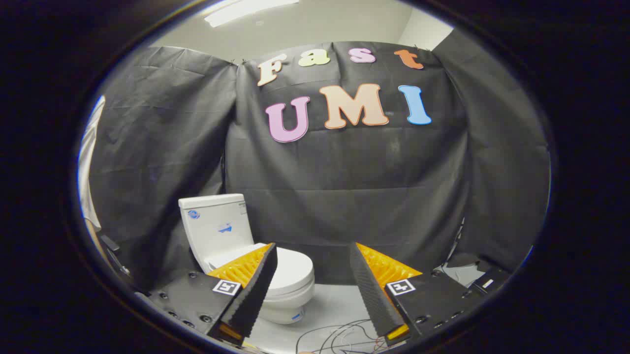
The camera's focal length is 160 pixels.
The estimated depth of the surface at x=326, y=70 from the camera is 82 cm.
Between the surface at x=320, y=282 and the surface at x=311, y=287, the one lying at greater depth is the surface at x=320, y=282.
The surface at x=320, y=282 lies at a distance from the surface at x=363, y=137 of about 109 cm.
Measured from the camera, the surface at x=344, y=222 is 88 cm away.
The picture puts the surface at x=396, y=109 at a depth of 77 cm.
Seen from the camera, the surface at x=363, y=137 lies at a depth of 83 cm.
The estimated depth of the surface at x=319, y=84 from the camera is 84 cm.
